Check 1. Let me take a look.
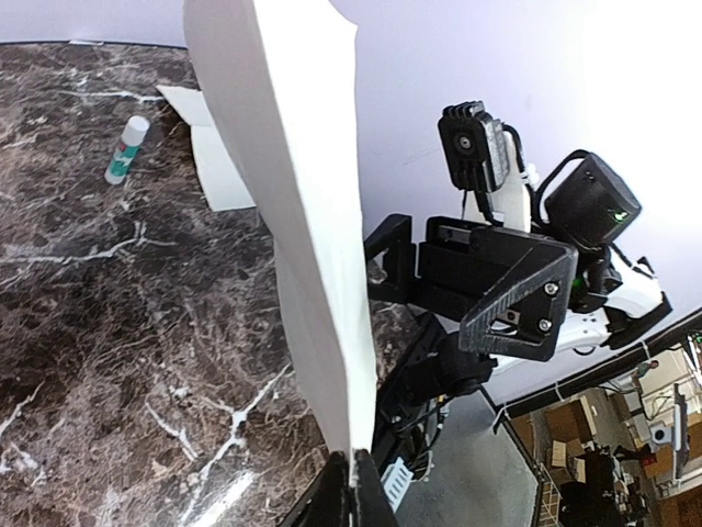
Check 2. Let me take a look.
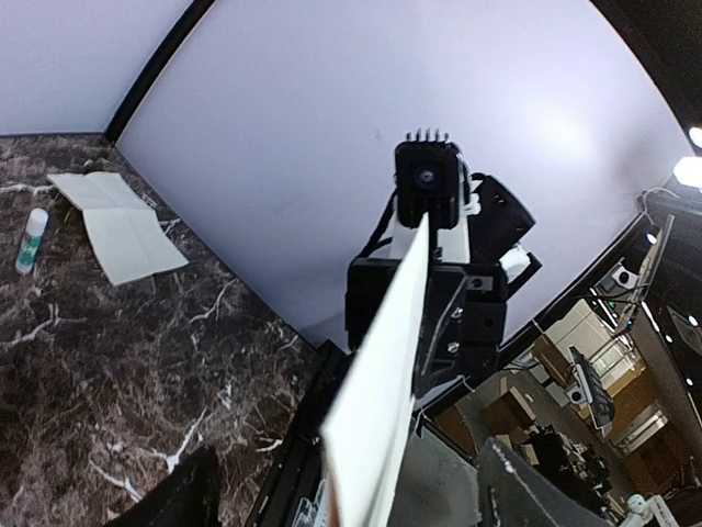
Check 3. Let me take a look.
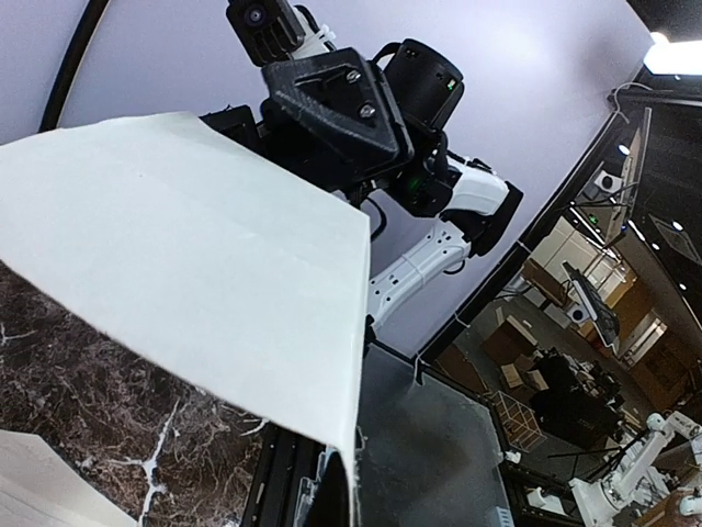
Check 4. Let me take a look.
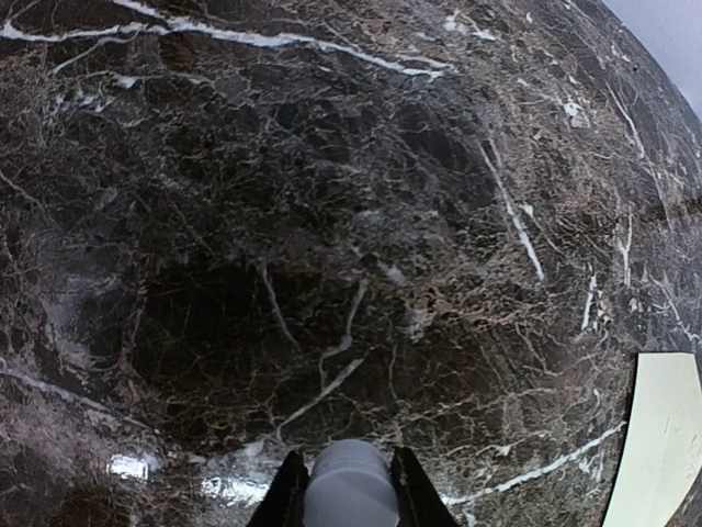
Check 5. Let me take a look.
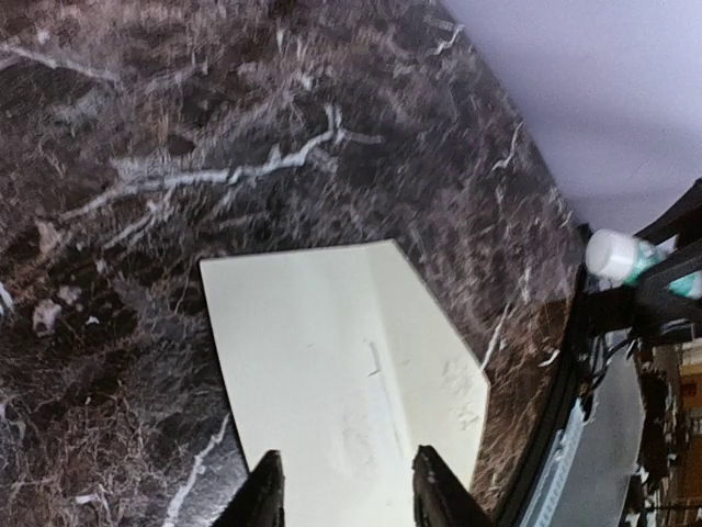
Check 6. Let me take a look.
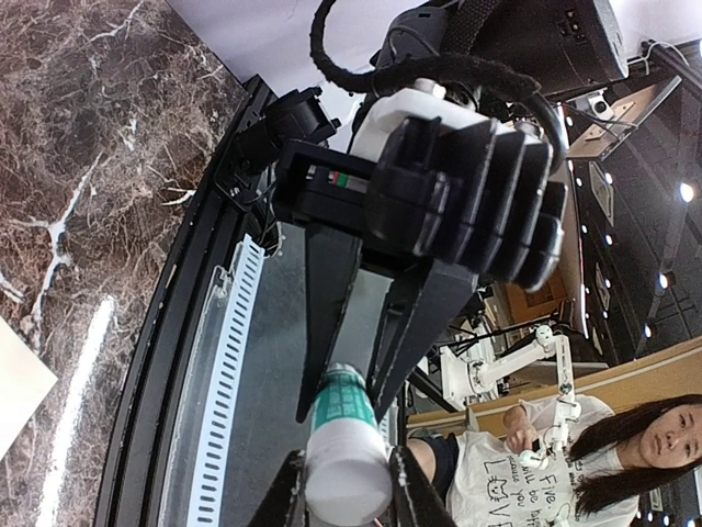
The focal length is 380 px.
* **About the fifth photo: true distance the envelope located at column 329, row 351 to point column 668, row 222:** 205 mm
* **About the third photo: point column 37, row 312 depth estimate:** 354 mm
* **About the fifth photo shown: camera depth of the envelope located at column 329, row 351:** 209 mm
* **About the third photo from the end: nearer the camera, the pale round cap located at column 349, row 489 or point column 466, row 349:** The pale round cap located at column 349, row 489
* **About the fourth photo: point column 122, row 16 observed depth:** 135 mm
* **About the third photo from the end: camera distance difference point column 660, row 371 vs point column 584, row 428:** 41 mm
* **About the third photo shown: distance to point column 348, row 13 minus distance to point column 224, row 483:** 205 mm
